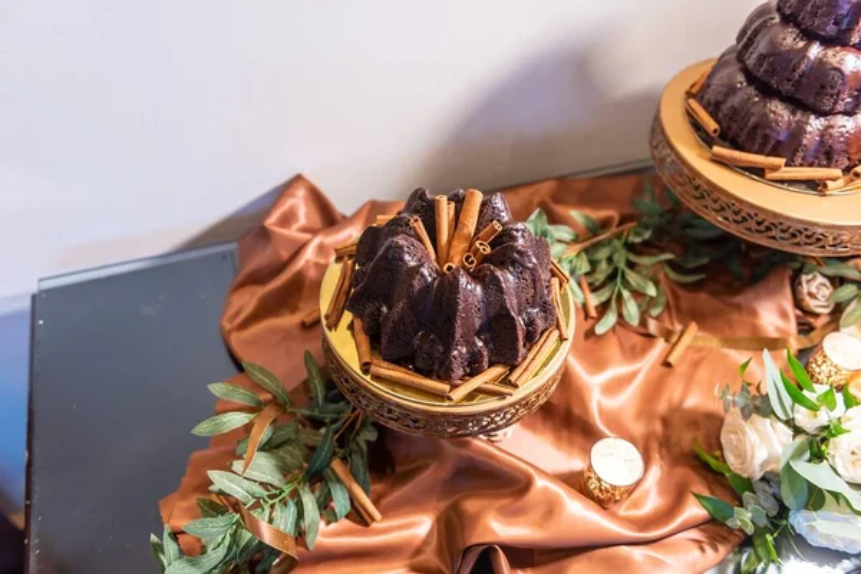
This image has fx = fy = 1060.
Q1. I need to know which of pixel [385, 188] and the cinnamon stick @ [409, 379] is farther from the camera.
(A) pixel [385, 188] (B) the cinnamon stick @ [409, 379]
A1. (A)

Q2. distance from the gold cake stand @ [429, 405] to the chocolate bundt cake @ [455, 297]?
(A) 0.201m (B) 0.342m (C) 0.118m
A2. (C)

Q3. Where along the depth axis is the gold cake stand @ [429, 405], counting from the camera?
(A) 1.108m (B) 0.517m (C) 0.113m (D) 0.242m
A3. (A)

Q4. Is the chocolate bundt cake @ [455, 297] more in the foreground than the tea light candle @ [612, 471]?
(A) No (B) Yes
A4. (B)

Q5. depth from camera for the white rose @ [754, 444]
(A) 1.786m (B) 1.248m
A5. (B)

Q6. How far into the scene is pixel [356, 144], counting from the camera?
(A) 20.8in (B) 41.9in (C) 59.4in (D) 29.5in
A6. (C)

